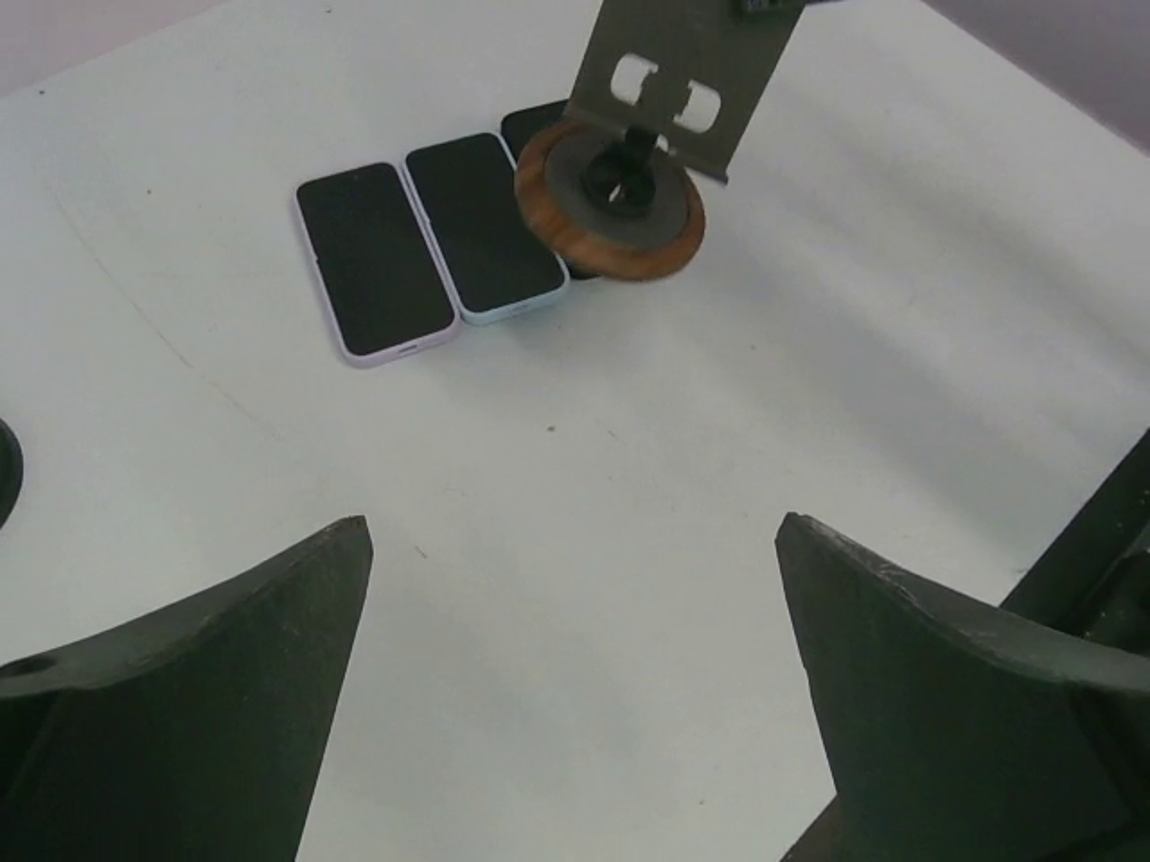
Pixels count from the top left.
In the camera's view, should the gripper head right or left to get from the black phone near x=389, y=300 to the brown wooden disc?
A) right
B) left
A
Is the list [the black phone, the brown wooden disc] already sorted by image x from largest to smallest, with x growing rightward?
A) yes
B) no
B
